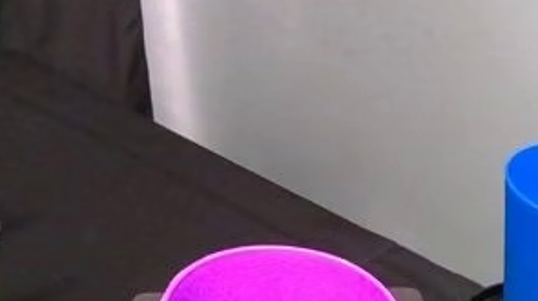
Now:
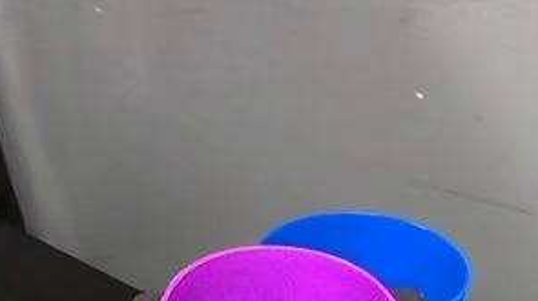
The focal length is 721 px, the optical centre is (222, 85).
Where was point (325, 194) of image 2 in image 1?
[463, 157]
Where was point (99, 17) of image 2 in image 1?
out of view
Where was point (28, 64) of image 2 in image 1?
[184, 16]
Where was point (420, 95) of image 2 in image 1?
out of view
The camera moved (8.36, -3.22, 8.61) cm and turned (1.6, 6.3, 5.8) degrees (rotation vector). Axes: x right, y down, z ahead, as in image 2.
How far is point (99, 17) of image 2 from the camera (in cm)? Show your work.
In image 1: out of view, so can't triangulate
Depth by eye ≈ 86.5 cm
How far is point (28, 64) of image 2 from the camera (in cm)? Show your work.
In image 1: (184, 16)
Lens distortion: small
Without the rotation = (184, 16) rotated by (-1.6, -6.3, -5.8) degrees = (98, 44)
Disparity in x = 98 - 28 = 70 px
Pixels from centre = 98 - 222 = -124 px
Depth = (focal length × move right - pixels from centre × move ahead) / disparity = (721 × 8.36 - (-124) × 8.61) / 70 = (6027.56 - (-1067.64)) / 70 = 7095.2 / 70 = 101.4 cm
